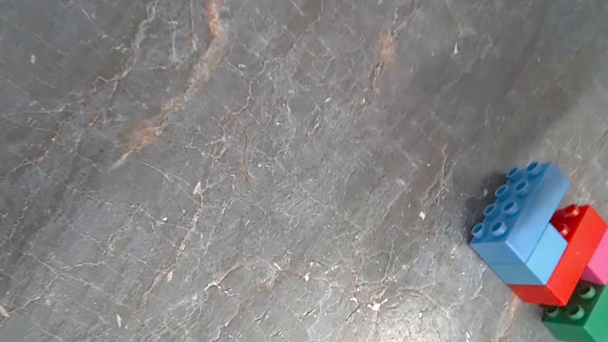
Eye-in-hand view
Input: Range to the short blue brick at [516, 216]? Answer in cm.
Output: About 27.5 centimeters.
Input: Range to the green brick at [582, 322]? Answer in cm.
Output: About 28.3 centimeters.
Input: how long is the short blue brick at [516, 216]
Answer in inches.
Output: Roughly 2.8 inches.
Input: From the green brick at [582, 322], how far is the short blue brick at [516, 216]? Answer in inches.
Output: About 3.1 inches, straight-line.
